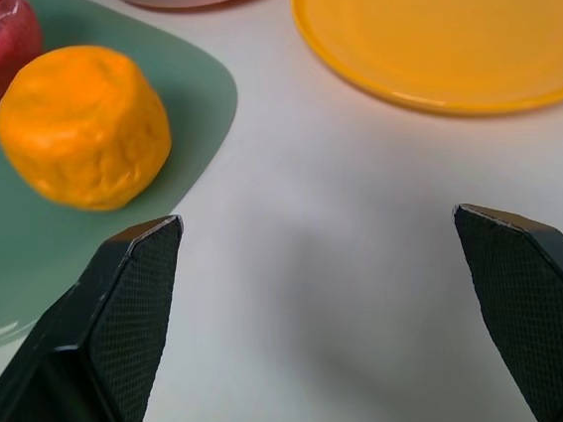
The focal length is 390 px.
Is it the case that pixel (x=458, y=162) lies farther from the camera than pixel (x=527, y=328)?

yes

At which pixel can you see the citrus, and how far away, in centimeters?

(x=84, y=127), 14.4 centimeters

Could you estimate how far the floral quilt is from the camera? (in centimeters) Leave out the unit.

not in frame

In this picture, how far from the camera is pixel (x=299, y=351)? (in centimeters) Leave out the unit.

15.1

